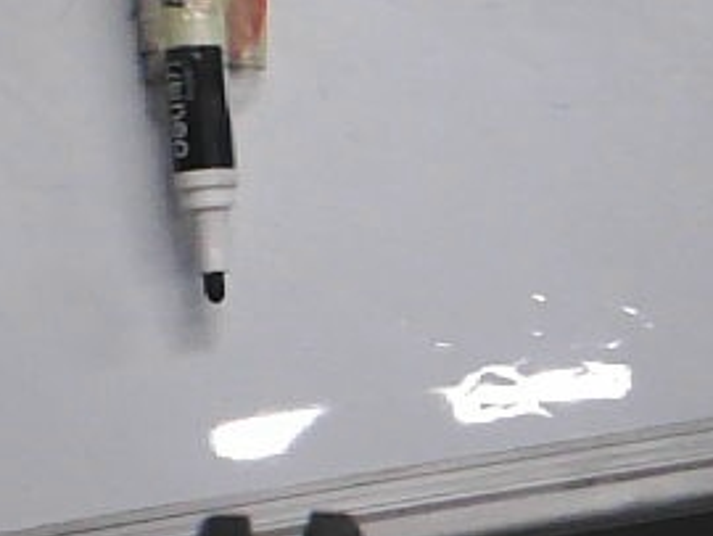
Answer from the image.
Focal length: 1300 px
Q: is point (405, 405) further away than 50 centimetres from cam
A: No.
